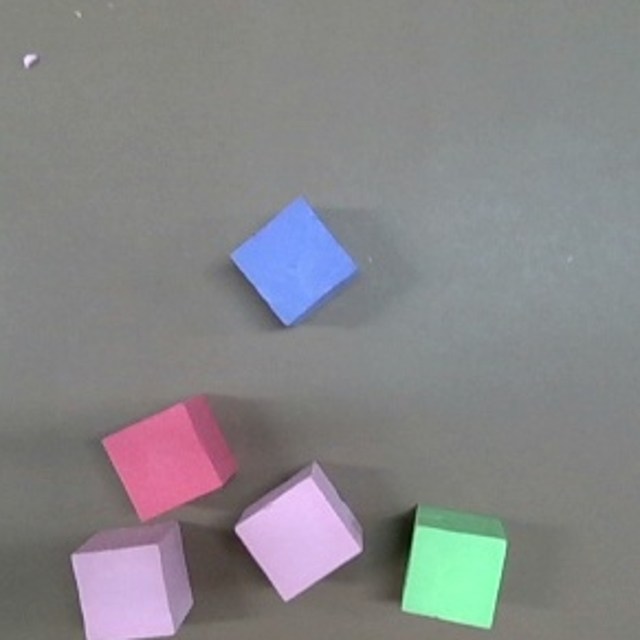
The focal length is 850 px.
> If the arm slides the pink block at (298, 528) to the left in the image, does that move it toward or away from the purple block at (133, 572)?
toward
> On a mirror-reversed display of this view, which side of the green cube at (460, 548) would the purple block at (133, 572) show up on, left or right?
right
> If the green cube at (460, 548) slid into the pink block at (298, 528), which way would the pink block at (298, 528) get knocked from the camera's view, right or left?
left
